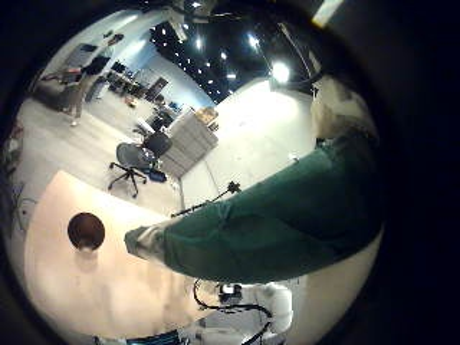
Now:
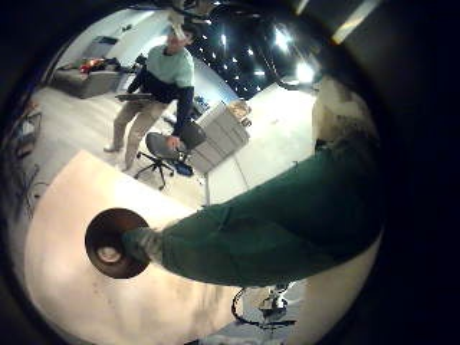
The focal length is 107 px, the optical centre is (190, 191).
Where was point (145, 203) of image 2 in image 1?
[112, 211]
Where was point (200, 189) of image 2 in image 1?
[174, 193]
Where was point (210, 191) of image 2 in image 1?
[184, 195]
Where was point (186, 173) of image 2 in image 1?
[159, 179]
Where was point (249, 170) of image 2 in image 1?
[219, 172]
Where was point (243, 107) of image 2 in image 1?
[210, 112]
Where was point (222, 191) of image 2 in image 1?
[195, 195]
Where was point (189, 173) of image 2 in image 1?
[162, 179]
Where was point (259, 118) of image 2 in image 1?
[227, 122]
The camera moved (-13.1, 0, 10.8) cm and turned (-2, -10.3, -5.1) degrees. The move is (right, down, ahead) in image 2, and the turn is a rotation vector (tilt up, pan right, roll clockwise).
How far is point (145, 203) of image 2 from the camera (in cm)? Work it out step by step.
Same point in image 1: (112, 211)
Lens distortion: too large to triangulate
Estimated depth ≈ 47.3 cm
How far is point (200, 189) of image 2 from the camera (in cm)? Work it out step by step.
Same point in image 1: (174, 193)
Lens distortion: small
Without the rotation = (174, 193) rotated by (2, 10.3, 5.1) degrees = (193, 189)
Shift in x = 193 - 200 = -7 px, too small to triangulate
Estimated depth ≈ 227.5 cm
